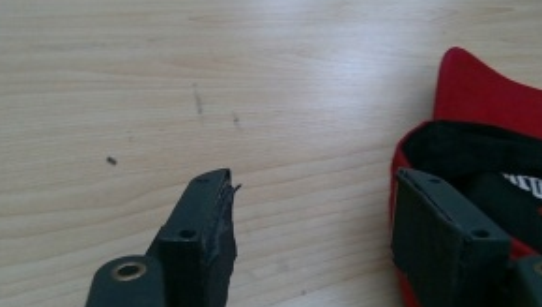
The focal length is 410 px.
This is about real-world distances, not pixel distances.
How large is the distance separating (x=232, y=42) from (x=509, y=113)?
20.5 centimetres

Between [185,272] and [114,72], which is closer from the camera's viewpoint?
[185,272]

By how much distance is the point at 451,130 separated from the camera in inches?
8.83

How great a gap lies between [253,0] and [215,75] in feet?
0.366

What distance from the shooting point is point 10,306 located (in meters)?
0.162

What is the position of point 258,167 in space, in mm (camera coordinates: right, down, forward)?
(-7, 8, 231)

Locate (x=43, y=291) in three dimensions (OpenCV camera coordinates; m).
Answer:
(-0.097, 0.058, 0.168)

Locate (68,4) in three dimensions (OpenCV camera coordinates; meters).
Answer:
(-0.156, -0.114, 0.317)

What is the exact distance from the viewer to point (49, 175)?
0.209m

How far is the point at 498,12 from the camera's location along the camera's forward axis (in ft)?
1.337

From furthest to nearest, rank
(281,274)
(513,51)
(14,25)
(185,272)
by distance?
1. (513,51)
2. (14,25)
3. (281,274)
4. (185,272)

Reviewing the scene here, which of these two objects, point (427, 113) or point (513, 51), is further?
point (513, 51)

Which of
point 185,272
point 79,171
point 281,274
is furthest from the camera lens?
point 79,171

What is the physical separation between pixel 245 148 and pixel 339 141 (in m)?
0.059

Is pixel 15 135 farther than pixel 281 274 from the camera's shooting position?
Yes

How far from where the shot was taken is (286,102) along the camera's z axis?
0.273 m

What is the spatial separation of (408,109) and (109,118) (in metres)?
0.196

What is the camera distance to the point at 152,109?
251 mm

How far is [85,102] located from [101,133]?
0.030 m

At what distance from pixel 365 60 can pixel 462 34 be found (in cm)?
11.5

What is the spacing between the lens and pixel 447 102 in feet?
0.874

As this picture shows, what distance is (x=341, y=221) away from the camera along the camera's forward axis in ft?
0.698

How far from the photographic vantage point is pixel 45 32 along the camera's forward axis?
0.949 feet
